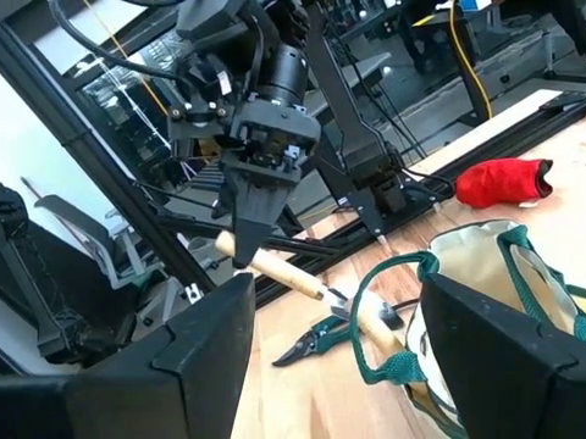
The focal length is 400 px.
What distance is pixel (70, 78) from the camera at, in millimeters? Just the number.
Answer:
3337
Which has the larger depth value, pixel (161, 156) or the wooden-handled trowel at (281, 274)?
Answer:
pixel (161, 156)
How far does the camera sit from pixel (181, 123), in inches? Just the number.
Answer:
12.9
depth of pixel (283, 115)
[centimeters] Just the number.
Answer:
27.2
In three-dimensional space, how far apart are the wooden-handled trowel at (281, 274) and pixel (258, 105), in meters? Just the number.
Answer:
0.135
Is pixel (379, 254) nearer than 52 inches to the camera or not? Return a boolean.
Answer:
true
